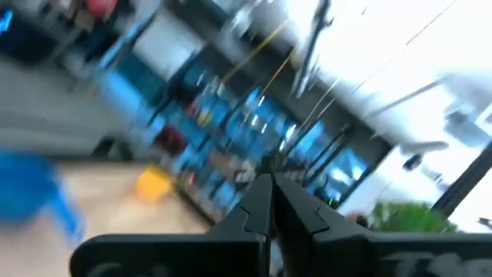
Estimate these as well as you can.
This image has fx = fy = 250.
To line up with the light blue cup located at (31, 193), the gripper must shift left.
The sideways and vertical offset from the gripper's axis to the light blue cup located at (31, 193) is 0.303m left and 0.125m down.
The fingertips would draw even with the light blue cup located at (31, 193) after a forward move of 0.191m.
